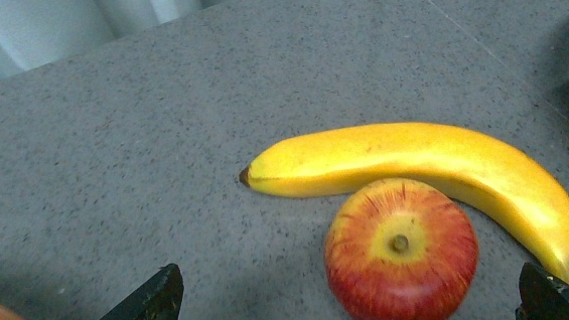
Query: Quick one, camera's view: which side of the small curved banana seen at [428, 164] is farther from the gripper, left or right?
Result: right
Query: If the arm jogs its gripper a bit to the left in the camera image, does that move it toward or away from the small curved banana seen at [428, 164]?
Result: away from
